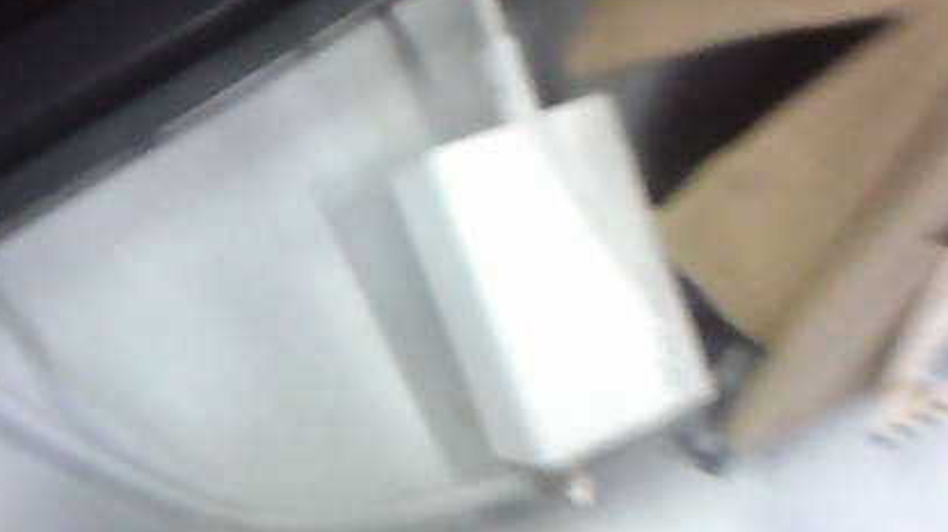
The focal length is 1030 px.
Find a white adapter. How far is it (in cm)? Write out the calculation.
Position in the image: (569, 332)
Endpoints: (498, 128), (610, 445)
Apparent size = √((610 − 498)² + (445 − 128)²) = 336 px
Real size ≈ 6.6 cm
Depth = focal length × real size / apparent size = 1030 × 6.6 / 336 = 20.2 cm
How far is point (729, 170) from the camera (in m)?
0.197
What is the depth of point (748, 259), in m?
0.205
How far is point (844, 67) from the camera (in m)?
0.172
